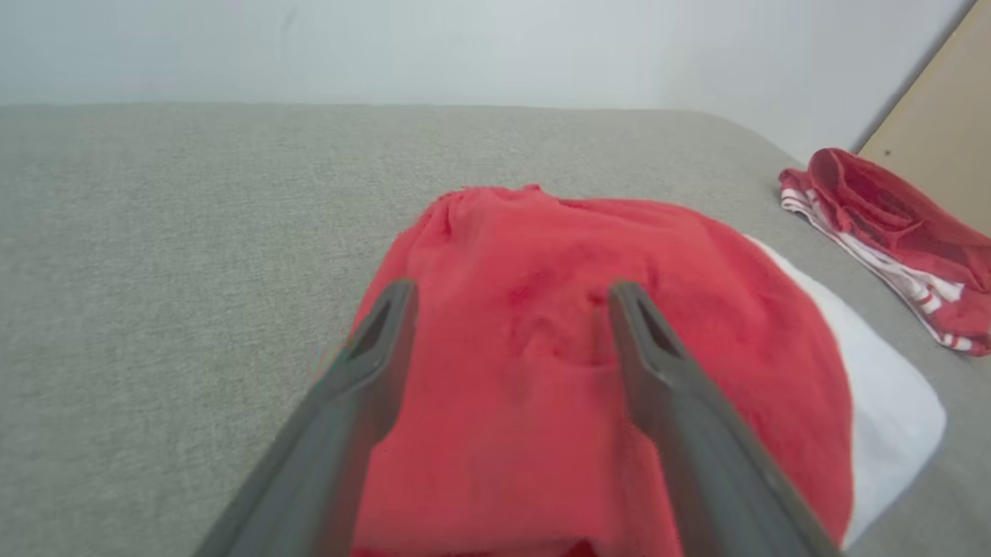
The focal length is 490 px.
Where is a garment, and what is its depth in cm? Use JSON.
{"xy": [923, 250], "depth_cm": 35.2}
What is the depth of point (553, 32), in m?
0.600
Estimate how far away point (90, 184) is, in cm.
22.0
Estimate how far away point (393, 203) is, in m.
0.261
